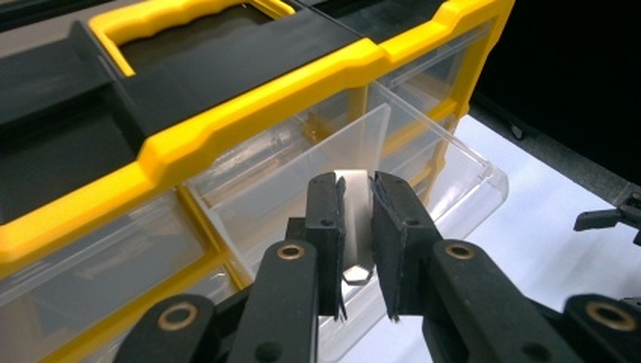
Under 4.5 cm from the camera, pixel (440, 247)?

no

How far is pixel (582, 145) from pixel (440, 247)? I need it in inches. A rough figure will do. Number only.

57

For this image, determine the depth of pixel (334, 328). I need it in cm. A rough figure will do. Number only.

11

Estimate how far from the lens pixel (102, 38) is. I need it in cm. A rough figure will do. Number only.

20

